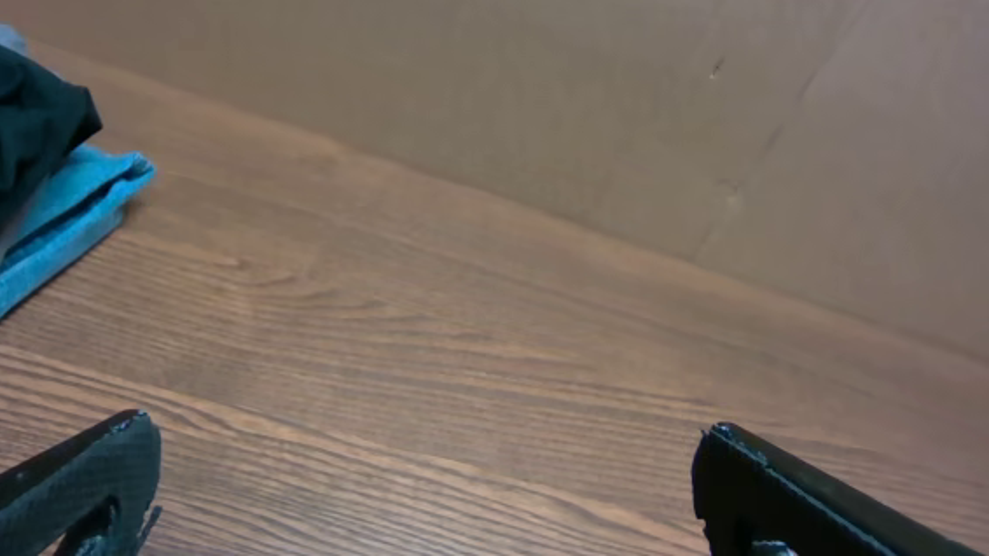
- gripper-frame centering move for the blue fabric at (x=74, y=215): left: 20.4 cm, down: 5.6 cm
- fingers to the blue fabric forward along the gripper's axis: 22.5 cm
